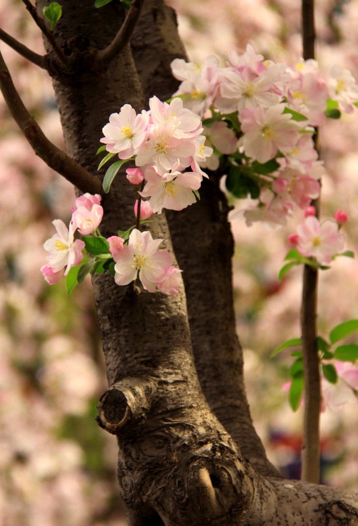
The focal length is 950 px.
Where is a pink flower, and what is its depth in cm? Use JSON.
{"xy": [142, 261], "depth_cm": 64.7}
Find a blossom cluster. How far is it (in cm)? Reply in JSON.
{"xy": [107, 251], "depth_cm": 67.0}
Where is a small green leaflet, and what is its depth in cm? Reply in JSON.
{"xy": [296, 391], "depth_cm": 91.7}
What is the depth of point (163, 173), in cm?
61.8
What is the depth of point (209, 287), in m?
0.857
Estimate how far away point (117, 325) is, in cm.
70.0
